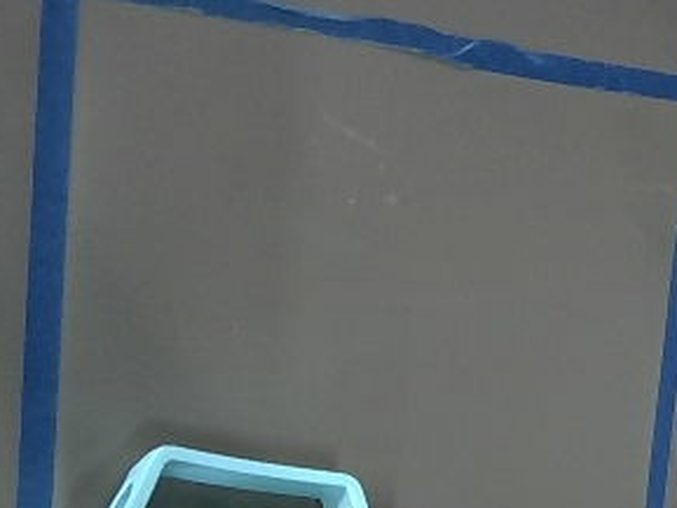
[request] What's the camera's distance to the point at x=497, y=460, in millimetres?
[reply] 387 mm
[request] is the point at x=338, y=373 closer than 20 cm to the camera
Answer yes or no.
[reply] no
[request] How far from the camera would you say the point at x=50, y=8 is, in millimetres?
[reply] 309 mm
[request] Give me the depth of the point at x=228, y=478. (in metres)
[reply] 0.327 m
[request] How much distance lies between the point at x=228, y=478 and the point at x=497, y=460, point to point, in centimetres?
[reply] 10.9 cm
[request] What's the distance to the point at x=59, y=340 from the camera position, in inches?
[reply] 12.3 in
